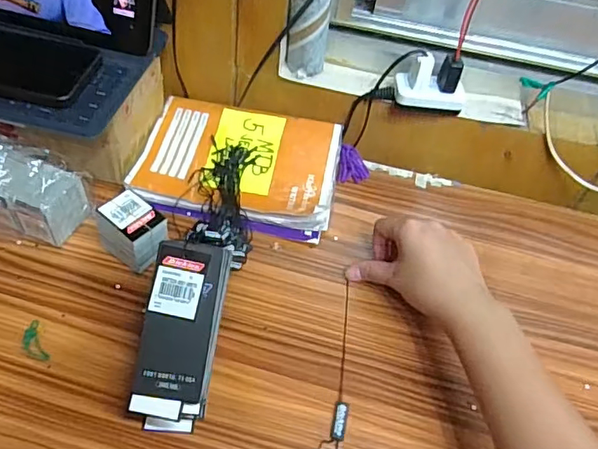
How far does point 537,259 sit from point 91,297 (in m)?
0.422

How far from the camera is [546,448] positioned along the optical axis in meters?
0.307

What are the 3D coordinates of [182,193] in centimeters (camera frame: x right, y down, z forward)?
(-11.7, -3.1, 49.9)

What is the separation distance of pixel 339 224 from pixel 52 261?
27.4cm

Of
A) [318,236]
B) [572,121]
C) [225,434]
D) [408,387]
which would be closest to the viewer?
[225,434]

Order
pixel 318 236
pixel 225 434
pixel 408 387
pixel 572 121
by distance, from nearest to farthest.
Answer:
pixel 225 434
pixel 408 387
pixel 318 236
pixel 572 121

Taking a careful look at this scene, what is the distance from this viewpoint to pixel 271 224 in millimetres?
500

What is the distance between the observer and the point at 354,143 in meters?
0.575

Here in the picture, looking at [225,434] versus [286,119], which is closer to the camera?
[225,434]

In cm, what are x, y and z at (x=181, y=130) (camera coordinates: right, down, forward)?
(-13.0, -10.4, 54.8)

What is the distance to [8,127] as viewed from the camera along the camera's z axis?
47.5 centimetres

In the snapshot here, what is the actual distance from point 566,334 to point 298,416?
0.835ft

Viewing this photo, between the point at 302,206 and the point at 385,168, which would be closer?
the point at 302,206

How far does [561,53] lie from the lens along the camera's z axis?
0.531 meters

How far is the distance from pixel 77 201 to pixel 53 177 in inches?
1.58

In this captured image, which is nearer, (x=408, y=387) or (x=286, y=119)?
(x=408, y=387)

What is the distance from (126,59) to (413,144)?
12.73 inches

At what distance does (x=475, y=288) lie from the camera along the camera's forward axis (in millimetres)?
395

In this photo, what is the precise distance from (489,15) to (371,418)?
0.408 metres

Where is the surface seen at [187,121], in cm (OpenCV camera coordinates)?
(-12.6, -11.5, 55.6)

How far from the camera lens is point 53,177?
426mm

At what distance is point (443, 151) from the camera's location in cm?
58.3

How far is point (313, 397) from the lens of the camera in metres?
0.408
